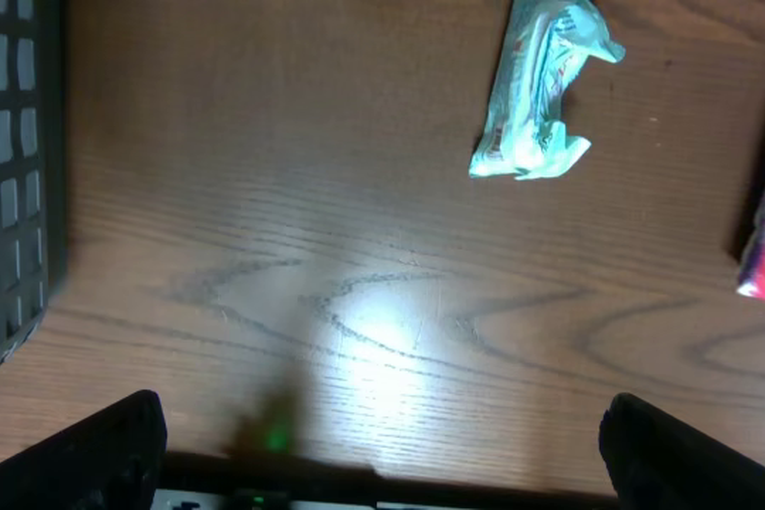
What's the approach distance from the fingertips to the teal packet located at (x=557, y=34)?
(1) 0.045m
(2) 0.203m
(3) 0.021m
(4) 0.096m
2
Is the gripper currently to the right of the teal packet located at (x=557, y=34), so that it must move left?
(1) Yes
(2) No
2
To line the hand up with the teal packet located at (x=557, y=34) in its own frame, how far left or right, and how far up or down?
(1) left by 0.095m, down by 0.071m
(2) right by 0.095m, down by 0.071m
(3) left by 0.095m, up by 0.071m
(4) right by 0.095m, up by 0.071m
4
